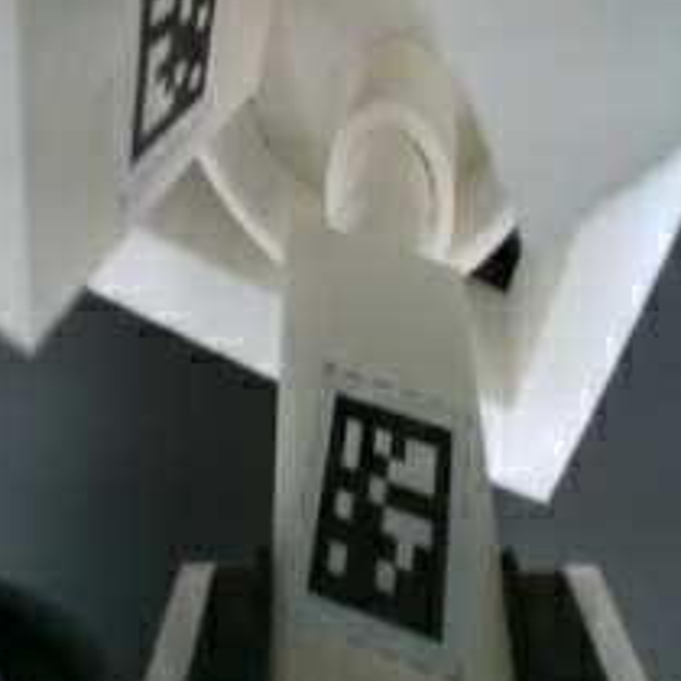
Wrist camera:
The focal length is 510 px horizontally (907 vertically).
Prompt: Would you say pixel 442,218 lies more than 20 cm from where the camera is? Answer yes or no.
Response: No.

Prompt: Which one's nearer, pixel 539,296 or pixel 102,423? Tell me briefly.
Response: Closer: pixel 539,296

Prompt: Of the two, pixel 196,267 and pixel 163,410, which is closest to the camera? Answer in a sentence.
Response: Pixel 196,267 is nearer.

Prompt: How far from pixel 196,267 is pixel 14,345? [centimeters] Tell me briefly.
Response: Around 13.1 cm.

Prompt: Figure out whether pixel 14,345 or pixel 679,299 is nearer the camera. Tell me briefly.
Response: pixel 679,299

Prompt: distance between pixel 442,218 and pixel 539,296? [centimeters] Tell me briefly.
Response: Roughly 2.8 cm.

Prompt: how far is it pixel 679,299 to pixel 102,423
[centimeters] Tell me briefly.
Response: Straight line: 23.3 cm.

